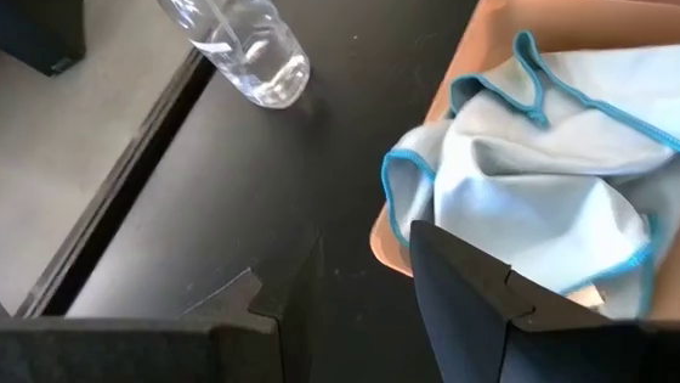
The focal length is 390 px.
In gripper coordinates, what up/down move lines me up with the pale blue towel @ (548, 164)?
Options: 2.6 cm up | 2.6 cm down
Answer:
2.6 cm down
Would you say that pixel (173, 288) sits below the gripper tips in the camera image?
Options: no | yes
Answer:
yes
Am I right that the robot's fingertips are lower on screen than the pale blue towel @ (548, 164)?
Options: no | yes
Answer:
yes
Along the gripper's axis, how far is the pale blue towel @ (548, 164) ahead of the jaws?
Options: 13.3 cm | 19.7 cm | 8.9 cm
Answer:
13.3 cm
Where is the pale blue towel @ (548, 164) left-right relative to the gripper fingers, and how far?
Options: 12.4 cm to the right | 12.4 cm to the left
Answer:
12.4 cm to the right
